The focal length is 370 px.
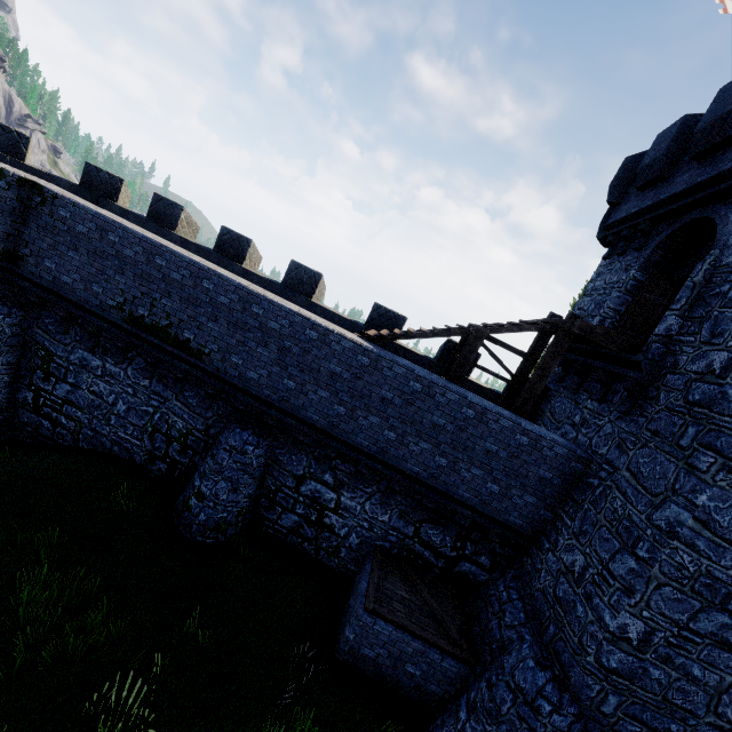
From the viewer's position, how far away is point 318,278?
45.0ft

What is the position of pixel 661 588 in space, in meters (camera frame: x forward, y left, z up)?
(6.32, -5.11, -3.84)

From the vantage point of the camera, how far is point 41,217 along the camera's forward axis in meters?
10.2

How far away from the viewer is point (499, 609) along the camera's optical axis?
904 centimetres

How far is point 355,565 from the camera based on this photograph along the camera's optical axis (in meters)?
11.0

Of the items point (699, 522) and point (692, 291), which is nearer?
point (699, 522)

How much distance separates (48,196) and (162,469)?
27.4 ft

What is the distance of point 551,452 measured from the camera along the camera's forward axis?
364 inches

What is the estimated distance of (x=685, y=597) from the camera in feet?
20.5

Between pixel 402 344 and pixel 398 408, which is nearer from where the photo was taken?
pixel 398 408

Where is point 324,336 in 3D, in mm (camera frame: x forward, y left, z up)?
(9617, 1097, 766)

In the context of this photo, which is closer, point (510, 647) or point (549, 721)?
point (549, 721)

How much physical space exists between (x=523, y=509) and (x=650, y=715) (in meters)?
4.05

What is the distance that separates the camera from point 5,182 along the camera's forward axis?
9797 millimetres

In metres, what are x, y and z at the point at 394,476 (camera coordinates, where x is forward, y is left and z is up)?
(9.98, -0.76, -3.01)

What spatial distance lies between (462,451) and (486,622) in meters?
4.17

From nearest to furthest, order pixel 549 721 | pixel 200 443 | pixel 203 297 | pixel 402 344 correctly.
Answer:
1. pixel 549 721
2. pixel 203 297
3. pixel 200 443
4. pixel 402 344

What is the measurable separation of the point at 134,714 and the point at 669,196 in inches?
665

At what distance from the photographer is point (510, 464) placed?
945cm

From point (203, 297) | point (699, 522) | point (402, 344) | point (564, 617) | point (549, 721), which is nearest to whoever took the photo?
point (699, 522)

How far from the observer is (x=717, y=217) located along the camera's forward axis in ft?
29.1

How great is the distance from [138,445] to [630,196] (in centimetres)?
1895

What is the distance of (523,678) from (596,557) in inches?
108
